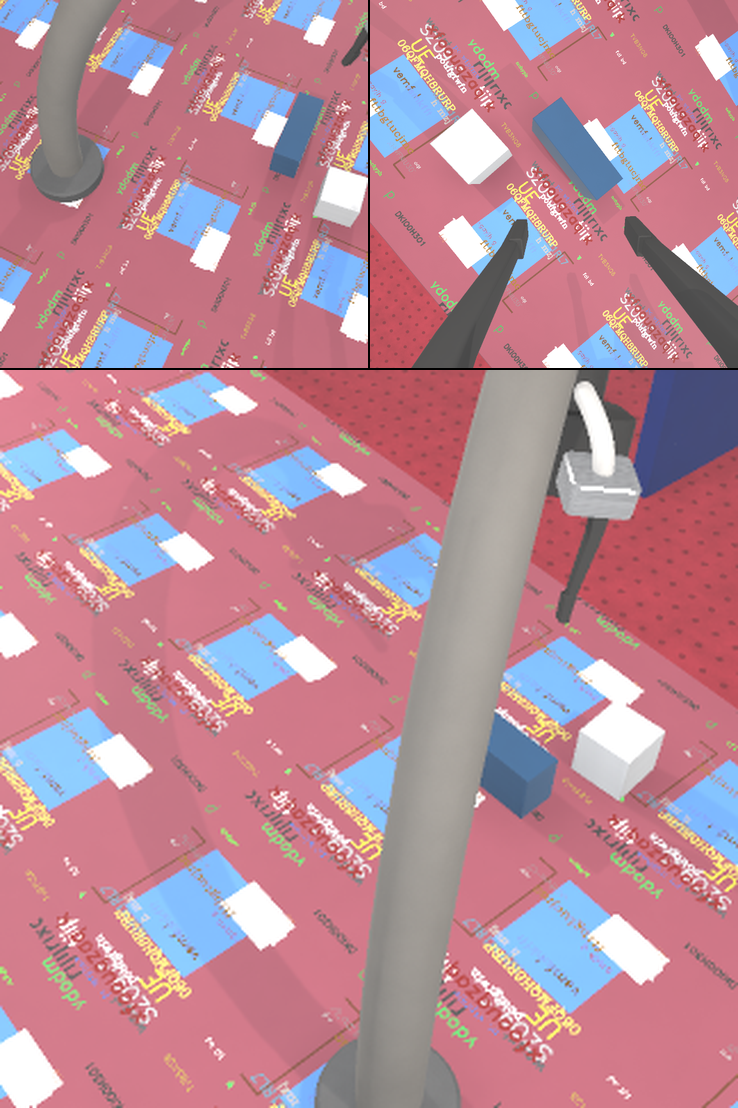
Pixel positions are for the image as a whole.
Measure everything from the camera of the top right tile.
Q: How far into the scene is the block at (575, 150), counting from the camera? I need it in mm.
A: 193 millimetres.
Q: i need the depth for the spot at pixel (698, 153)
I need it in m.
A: 0.258 metres.
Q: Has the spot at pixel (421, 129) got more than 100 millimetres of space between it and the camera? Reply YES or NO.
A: YES.
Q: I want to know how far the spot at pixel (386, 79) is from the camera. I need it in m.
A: 0.214 metres.
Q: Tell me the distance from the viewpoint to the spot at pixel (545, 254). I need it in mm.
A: 235 millimetres.
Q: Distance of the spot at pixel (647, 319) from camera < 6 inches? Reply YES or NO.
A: NO.
